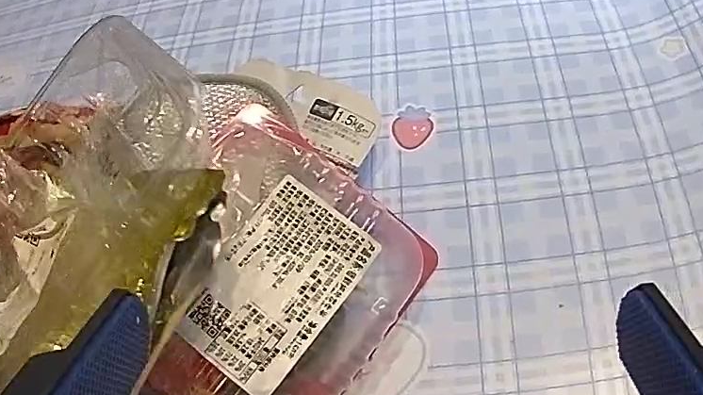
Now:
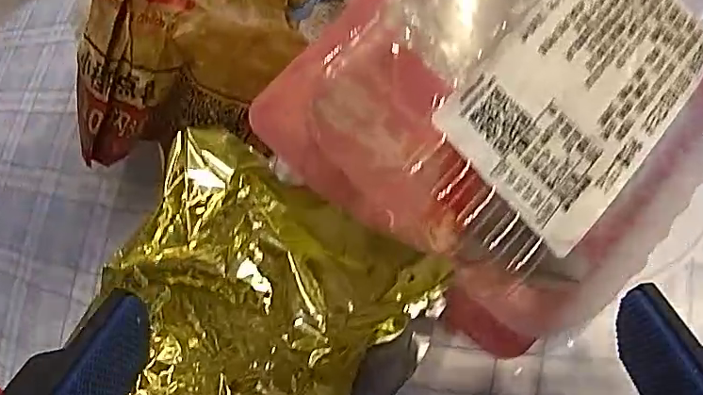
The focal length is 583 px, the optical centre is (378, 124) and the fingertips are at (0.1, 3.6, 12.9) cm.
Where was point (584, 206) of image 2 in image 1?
[275, 368]
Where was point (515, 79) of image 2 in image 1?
[221, 288]
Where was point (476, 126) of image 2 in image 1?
[194, 321]
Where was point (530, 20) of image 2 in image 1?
[232, 245]
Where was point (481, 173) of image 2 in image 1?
[198, 351]
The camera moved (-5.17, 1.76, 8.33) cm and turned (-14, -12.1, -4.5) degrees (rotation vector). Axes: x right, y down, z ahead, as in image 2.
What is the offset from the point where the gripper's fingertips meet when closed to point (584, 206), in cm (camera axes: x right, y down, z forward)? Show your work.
In image 1: (275, 368)
Lens distortion: too large to triangulate
Estimated depth ~ 14.4 cm
Right of the camera ~ 5.4 cm
Down from the camera ~ 2.2 cm
Offset = (right, down, depth) - fingertips = (5.4, 2.2, 14.4) - (0.1, 3.6, 12.9) = (5.3, -1.4, 1.5) cm
Between the fingers? no
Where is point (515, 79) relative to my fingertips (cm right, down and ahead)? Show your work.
In image 1: (221, 288)
Lens distortion: too large to triangulate
Estimated depth ~ 14.9 cm
Right of the camera = (x - centre x) * depth / focal length = (515 - 378) * 14.9 / 583 = 3.5 cm
Down from the camera = (y - centre y) * depth / focal length = (79 - 124) * 14.9 / 583 = -1.2 cm
Offset = (right, down, depth) - fingertips = (3.5, -1.2, 14.9) - (0.1, 3.6, 12.9) = (3.4, -4.8, 2.0) cm
Between the fingers? no
